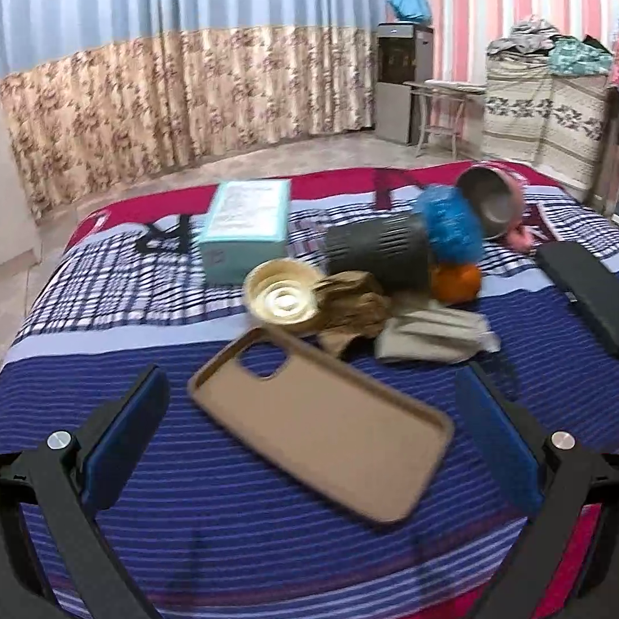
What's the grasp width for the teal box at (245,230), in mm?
The estimated width of the teal box at (245,230) is 72 mm.
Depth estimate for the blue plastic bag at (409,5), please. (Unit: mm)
The blue plastic bag at (409,5) has a depth from the camera of 2078 mm.
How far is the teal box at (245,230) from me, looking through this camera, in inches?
The camera sees the teal box at (245,230) at a depth of 10.9 in.
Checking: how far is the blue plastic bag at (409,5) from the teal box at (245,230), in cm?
The distance separating the blue plastic bag at (409,5) and the teal box at (245,230) is roughly 283.8 cm.
